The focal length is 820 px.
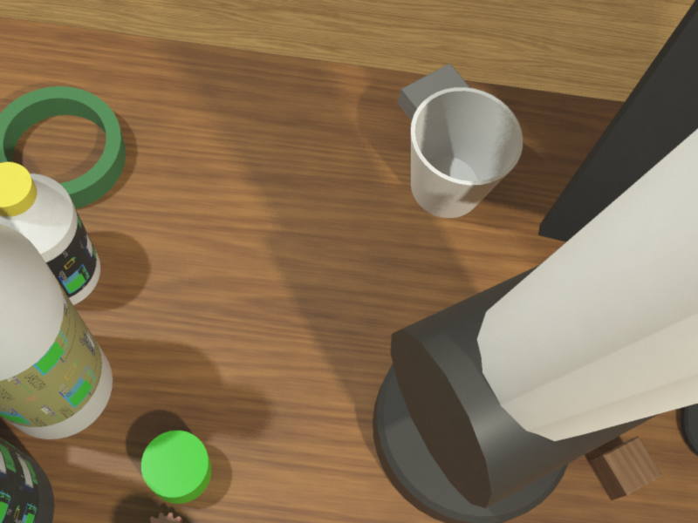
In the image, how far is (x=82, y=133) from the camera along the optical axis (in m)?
0.66

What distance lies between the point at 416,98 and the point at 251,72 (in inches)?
5.58

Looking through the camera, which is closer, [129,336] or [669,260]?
[669,260]

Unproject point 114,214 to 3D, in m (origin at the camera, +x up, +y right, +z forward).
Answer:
(0.036, -0.180, 0.632)

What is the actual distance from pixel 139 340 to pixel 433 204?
24.3 cm

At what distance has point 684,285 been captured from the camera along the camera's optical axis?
22.8 centimetres

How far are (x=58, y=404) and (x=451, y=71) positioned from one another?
40.3 cm

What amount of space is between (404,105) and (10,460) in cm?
40.5

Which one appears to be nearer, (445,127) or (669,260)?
(669,260)

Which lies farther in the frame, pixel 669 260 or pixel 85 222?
pixel 85 222

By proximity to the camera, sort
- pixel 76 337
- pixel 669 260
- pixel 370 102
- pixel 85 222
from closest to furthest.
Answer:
pixel 669 260
pixel 76 337
pixel 85 222
pixel 370 102

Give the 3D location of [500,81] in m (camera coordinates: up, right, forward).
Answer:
(0.370, 0.311, 1.689)

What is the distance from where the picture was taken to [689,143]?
0.23 m

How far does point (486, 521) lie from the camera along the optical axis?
21.09 inches

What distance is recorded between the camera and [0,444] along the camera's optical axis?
0.46m

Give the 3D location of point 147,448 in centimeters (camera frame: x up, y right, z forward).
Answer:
(-12.2, -13.1, 53.4)

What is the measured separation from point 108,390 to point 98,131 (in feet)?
0.71

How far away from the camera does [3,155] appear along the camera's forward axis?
617mm

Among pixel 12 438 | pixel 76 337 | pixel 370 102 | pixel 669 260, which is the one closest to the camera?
pixel 669 260

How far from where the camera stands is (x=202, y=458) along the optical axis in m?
0.54

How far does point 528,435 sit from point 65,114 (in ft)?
1.50

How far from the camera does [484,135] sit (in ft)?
2.10

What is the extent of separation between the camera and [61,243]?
0.52 metres
